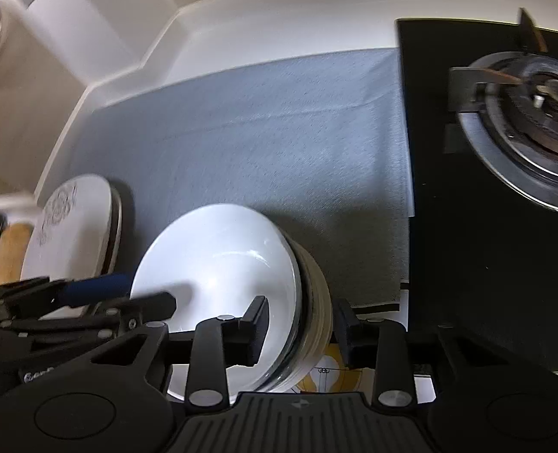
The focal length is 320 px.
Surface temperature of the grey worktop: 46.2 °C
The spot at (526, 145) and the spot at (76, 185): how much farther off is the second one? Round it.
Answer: Approx. 17cm
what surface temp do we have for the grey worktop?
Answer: 46.2 °C
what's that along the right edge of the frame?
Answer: It's a black gas hob with a metal burner.
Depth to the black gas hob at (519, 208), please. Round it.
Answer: Approx. 21cm
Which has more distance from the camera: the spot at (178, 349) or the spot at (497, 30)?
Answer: The spot at (497, 30)
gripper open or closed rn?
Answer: The gripper is open, with a clear gap between its fingers.
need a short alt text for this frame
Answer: A black gripper reaches over white dishes on a grey surface in a kitchen.
